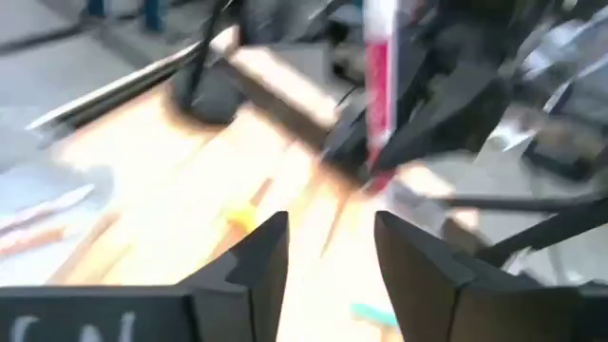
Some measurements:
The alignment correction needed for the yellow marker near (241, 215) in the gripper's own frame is 10.6 cm to the left and 15.5 cm down.
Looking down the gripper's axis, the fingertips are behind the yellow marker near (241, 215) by 30.5 cm.
